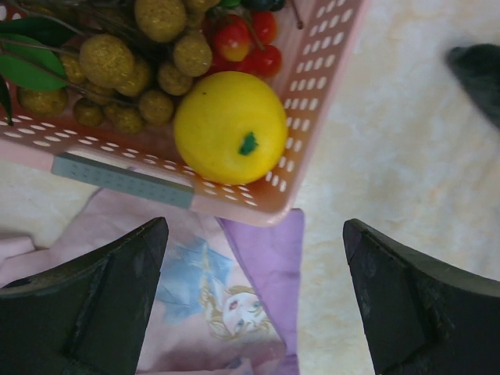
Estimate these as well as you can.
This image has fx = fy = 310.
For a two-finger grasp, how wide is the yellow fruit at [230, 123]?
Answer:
2.9 in
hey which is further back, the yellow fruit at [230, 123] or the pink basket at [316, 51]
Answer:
the pink basket
